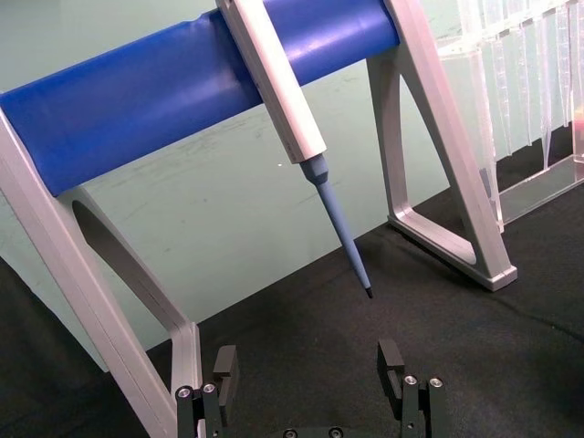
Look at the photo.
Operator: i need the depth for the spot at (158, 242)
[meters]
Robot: 0.672
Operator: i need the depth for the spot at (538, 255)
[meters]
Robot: 0.304
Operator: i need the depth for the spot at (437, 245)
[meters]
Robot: 0.352
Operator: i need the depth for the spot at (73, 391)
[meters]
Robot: 0.364
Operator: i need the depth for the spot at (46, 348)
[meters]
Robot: 0.579
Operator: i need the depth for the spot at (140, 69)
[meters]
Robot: 0.221
